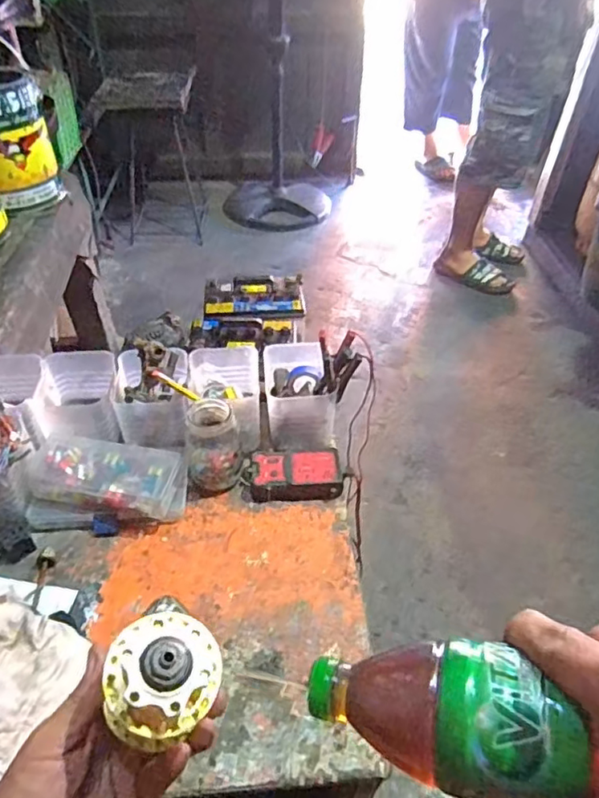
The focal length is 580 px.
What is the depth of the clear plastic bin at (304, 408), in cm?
74.8
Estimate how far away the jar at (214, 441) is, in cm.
67.6
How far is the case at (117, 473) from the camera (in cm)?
66.2
